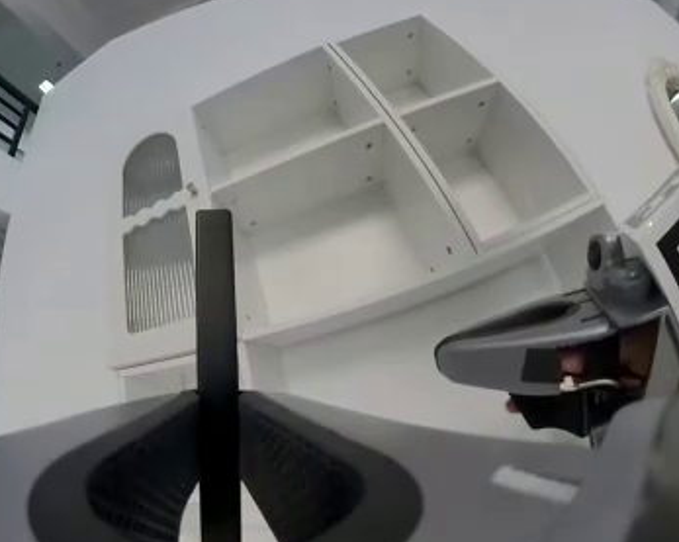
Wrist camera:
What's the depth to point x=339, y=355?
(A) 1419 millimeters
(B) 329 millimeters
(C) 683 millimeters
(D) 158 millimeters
(C)

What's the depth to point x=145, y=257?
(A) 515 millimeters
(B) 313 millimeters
(A)

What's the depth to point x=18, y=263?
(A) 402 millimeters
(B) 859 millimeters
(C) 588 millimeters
(B)

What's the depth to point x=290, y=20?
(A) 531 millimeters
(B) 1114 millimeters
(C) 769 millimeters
(B)

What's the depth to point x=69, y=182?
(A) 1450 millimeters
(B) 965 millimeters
(B)

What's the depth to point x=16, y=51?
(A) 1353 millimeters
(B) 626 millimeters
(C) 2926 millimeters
(A)

